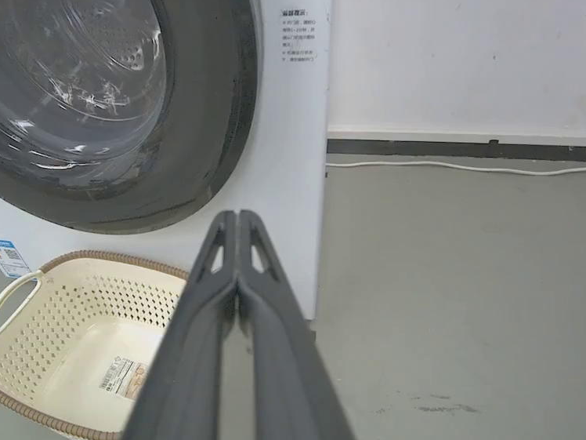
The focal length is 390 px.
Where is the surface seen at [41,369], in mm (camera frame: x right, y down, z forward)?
(-397, 239, 561)

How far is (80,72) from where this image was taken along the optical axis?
429mm

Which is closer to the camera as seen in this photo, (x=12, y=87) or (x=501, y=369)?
(x=12, y=87)

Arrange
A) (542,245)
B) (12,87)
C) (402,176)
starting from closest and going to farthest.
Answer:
(12,87) < (542,245) < (402,176)

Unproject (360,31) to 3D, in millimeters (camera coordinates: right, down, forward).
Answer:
(146, -409, 847)

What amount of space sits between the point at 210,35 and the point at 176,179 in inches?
6.41

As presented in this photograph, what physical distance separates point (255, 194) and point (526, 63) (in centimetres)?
72.3

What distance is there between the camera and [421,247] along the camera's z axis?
2.664ft

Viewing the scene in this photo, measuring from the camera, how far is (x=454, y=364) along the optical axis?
63.8 cm

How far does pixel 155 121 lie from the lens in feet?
1.37

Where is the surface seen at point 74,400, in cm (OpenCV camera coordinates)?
(-33.3, 27.9, 55.4)

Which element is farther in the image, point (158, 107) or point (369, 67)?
point (369, 67)

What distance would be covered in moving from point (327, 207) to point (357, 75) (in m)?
0.32

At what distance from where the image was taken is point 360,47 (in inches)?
34.27

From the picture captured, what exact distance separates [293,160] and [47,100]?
343mm

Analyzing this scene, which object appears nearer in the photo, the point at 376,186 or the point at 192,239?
the point at 192,239

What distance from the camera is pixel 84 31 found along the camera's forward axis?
0.40 m

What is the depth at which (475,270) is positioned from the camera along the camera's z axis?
77.1 centimetres

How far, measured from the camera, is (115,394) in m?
0.56

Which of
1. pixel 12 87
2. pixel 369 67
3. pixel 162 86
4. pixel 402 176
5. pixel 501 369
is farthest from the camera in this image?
pixel 402 176

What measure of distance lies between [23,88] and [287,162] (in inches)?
14.58

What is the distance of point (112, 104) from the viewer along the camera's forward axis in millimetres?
448

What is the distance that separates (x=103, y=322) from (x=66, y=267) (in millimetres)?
132
